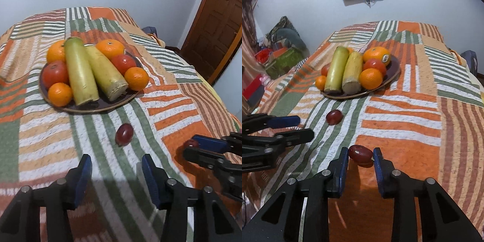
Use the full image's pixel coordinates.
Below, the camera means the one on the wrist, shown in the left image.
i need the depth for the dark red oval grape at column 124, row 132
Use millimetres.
149
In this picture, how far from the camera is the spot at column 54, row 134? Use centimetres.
14.5
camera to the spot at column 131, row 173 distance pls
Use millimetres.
135
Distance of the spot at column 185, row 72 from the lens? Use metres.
0.282
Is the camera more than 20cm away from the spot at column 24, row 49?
Yep
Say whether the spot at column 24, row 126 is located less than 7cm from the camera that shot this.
Nope
